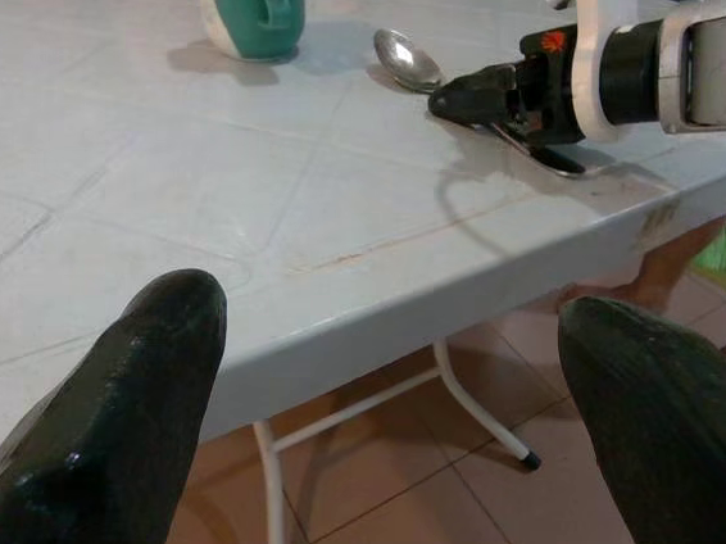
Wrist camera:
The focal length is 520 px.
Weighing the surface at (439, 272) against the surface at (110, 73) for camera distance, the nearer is the surface at (439, 272).
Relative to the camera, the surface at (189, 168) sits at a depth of 27 cm.
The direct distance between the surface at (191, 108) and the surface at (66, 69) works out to 13 cm.
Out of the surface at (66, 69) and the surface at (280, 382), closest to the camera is the surface at (280, 382).
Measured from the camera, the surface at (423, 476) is 89 cm away.
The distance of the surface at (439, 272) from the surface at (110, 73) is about 30 cm.
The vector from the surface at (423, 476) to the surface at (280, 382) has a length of 77 cm.
